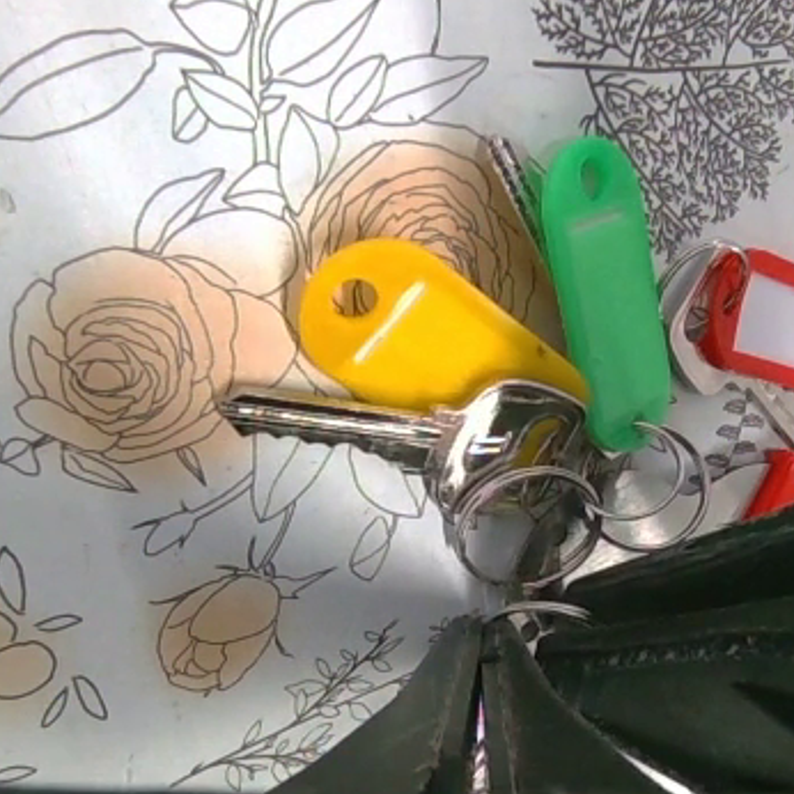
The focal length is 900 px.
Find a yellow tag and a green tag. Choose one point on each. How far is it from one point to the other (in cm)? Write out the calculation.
Yellow tag: pixel (416, 333), depth: about 11.8 cm
Green tag: pixel (604, 265), depth: about 13.4 cm
Difference in the image plane: about 3.0 cm
Depth difference = 13.4 - 11.8 = 1.6 cm
Straight-line distance = sqrt(difference in the image plane^2 + depth difference^2) = sqrt(3.0^2 + 1.6^2) = 3.4 cm
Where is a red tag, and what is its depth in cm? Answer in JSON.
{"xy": [779, 322], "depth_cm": 16.6}
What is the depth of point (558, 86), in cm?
12.9
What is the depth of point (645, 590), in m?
0.140
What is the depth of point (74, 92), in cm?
9.7
